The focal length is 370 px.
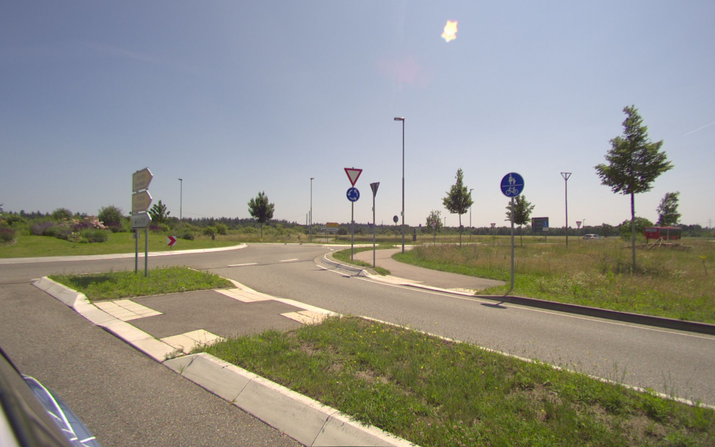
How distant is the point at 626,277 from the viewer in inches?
376

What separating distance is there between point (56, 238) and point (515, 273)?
78.5 ft

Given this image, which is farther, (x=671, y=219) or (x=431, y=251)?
(x=671, y=219)

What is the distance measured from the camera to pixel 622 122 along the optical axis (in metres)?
12.4

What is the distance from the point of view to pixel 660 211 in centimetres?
4291

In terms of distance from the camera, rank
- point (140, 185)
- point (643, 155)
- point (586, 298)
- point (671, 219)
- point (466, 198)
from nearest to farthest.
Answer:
point (586, 298) → point (140, 185) → point (643, 155) → point (466, 198) → point (671, 219)

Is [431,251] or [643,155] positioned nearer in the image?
[643,155]

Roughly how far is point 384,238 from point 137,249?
200 ft

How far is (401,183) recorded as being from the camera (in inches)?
873

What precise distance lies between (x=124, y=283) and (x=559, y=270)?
40.5 feet

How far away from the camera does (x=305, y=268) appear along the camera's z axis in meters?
14.4

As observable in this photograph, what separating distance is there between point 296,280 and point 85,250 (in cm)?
1400

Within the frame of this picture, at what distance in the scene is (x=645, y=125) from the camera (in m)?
12.1

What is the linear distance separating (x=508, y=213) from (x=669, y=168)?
2059 centimetres

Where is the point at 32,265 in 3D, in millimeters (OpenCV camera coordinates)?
(-12235, 1620, 14212)

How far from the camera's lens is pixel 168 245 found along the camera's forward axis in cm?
2310

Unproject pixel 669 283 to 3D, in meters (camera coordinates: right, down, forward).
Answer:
(7.24, 1.36, 8.49)

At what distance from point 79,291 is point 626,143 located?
15.7 meters

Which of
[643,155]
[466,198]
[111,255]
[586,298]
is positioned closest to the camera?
[586,298]

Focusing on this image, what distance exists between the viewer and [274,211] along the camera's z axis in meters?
53.1

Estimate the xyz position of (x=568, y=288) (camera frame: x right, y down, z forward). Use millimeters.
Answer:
(5073, 1517, 8727)

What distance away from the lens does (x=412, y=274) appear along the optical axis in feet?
43.0

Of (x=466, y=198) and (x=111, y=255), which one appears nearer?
(x=111, y=255)
